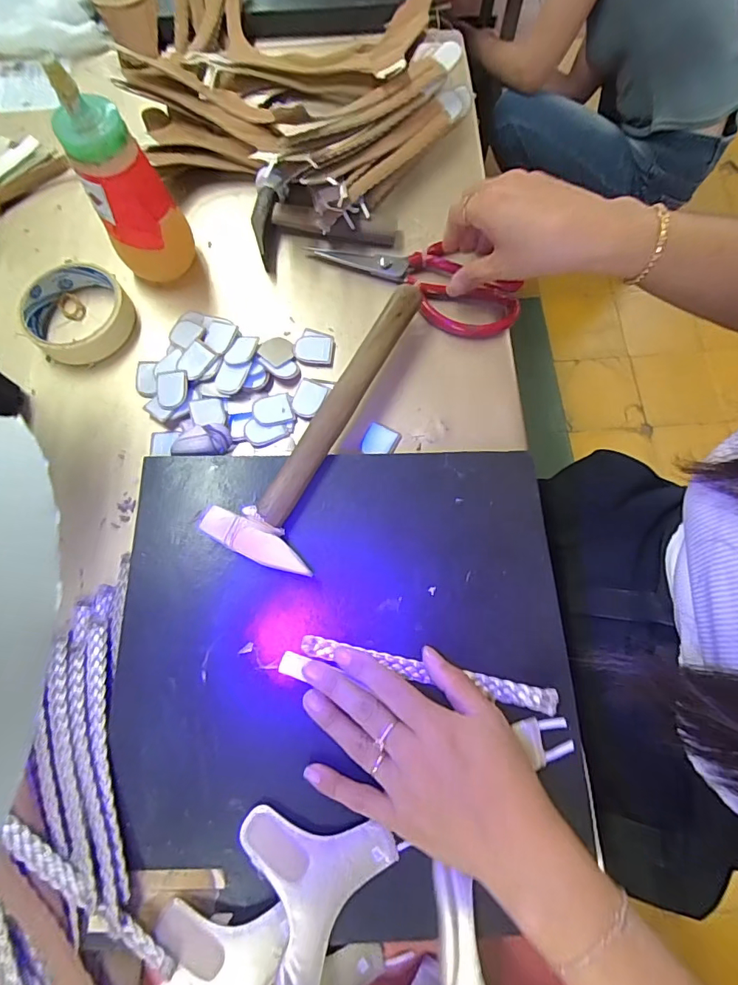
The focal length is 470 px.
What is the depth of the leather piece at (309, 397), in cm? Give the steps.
Edges: (318, 381), (298, 416)
Physical span ≈ 3.4 cm
Span in the image = √((318 − 298)² + (416 − 381)²) = 40 px
Depth = focal length × physical span / span in the image = 470 × 3.4 / 40 = 40.0 cm
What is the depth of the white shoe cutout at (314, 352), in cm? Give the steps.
Edges: (294, 350), (334, 350)
Physical span ≈ 3.5 cm
Span in the image = 334 − 294 = 40 px
Depth = focal length × physical span / span in the image = 470 × 3.5 / 40 = 41.1 cm
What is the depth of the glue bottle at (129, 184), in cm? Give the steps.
Edges: (45, 58), (179, 279)
Physical span ≈ 20.1 cm
Span in the image = √((179 − 45)² + (279 − 58)²) = 258 px
Depth = focal length × physical span / span in the image = 470 × 20.1 / 258 = 36.6 cm
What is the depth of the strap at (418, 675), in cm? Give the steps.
Edges: (301, 641), (558, 704)
Physical span ≈ 17.4 cm
Span in the image = √((558 − 301)² + (704 − 641)²) = 265 px
Depth = focal length × physical span / span in the image = 470 × 17.4 / 265 = 30.9 cm
